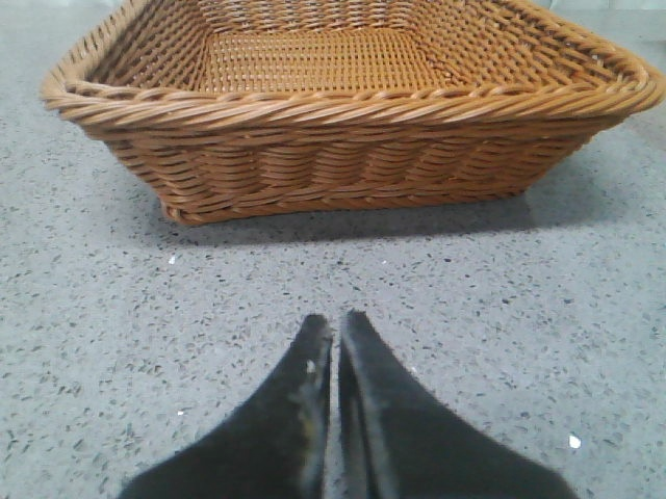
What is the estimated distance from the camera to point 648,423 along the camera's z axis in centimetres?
15.4

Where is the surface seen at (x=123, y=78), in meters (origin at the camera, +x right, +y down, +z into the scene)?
(-0.101, -0.072, 0.247)

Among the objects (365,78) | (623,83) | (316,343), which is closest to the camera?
(316,343)

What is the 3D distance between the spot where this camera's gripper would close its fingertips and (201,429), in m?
0.057

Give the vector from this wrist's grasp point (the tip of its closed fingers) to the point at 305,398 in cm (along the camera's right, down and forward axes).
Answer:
(-0.4, -0.8, -4.1)

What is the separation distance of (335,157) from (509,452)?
0.160 m

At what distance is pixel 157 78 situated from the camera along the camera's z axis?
28.7cm

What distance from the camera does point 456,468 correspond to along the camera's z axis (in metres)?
0.055

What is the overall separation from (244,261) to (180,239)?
3.3cm

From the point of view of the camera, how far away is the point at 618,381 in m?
0.167

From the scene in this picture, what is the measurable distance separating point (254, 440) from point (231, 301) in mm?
134

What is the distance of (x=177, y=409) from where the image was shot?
0.156 m

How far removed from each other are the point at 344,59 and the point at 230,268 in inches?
9.63

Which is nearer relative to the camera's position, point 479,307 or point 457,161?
point 479,307

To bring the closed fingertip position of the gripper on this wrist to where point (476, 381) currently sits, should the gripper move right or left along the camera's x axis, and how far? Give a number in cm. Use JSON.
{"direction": "right", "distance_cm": 4.6}

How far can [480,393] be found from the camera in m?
0.162

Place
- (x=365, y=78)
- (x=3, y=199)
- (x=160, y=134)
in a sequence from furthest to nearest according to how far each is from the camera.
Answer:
1. (x=365, y=78)
2. (x=3, y=199)
3. (x=160, y=134)

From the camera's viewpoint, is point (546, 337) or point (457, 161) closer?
point (546, 337)

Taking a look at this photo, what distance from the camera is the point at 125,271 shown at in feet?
0.683

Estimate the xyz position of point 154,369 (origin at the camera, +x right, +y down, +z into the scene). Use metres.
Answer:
(-0.058, 0.046, 0.168)

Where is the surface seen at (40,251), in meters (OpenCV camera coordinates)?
(-0.124, 0.009, 0.219)

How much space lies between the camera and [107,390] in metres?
0.161

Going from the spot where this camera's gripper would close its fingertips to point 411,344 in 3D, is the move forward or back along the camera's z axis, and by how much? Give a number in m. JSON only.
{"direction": "forward", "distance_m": 0.062}

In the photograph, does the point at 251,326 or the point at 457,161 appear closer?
the point at 251,326

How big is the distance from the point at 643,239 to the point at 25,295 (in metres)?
0.258

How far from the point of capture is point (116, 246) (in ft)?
0.727

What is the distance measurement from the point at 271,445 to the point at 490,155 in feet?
0.600
